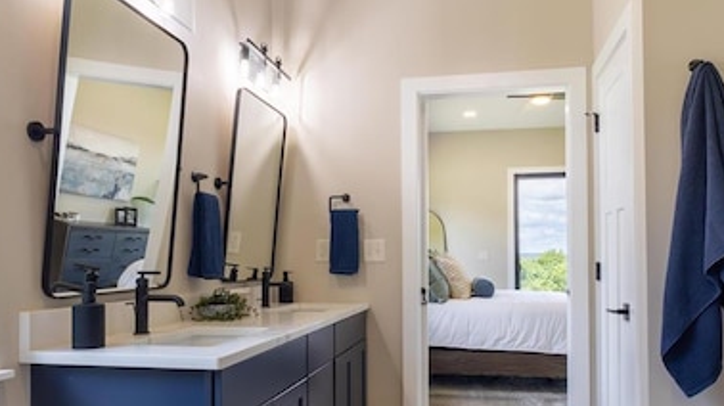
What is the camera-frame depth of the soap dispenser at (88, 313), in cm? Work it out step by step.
Edge pixels: (88, 269), (88, 349)
Real size parallel to the image plane: about 22.4 cm
Size in pixels = 349 - 269 = 80 px
Focal length: about 530 px
Depth = focal length * real size / size in pixels = 530 * 22.4 / 80 = 148.4 cm
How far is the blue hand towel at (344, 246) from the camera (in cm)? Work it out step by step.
Edge pixels: (344, 207), (344, 275)
Real size parallel to the image plane: about 38.0 cm
Size in pixels = 275 - 207 = 68 px
Depth = focal length * real size / size in pixels = 530 * 38.0 / 68 = 296.2 cm
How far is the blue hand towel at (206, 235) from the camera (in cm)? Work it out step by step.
Edge pixels: (212, 193), (205, 279)
Real size parallel to the image plane: about 37.6 cm
Size in pixels = sqrt((212 - 205)^2 + (279 - 193)^2) = 86 px
Depth = focal length * real size / size in pixels = 530 * 37.6 / 86 = 231.7 cm
